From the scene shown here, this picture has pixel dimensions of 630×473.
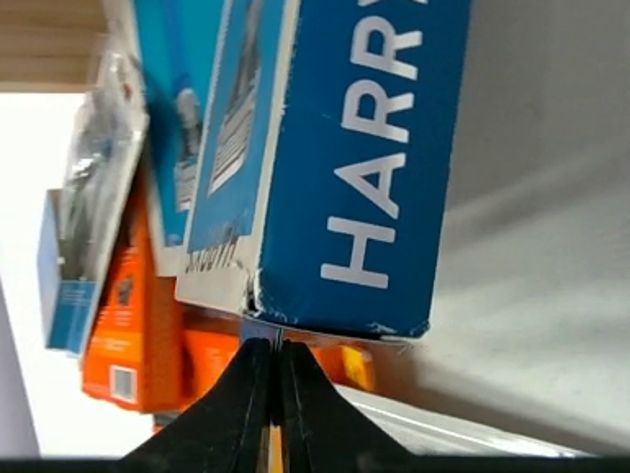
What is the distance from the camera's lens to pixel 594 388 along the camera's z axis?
193 millimetres

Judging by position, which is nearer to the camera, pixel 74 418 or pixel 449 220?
pixel 449 220

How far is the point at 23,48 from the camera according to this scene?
389 millimetres

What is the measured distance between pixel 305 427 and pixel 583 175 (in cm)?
13.4

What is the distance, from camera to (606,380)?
19.0cm

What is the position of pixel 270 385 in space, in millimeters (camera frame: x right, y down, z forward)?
(-9, 29, 124)

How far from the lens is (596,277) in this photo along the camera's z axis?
0.19m

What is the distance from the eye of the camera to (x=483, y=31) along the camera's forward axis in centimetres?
21.0

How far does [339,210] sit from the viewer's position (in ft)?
0.36

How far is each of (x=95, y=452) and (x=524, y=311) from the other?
47.3cm

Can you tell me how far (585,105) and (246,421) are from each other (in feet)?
0.47

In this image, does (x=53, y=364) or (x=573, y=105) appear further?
(x=53, y=364)

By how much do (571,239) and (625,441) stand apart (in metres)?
0.06

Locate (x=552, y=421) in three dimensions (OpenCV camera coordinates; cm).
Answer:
(7.4, 5.8, 20.4)

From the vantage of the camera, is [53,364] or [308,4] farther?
[53,364]

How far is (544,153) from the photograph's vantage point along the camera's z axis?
0.649 ft

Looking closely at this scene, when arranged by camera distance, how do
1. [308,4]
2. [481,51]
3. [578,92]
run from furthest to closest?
1. [481,51]
2. [578,92]
3. [308,4]

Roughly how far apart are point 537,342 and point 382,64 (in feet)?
0.42

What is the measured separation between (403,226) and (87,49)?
14.35 inches

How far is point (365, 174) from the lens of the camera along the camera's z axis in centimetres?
11.0

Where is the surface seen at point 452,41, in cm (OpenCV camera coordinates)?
(2.4, -3.5, 11.7)

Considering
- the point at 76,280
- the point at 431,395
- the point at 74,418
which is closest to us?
the point at 431,395

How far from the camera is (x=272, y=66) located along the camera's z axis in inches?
4.70
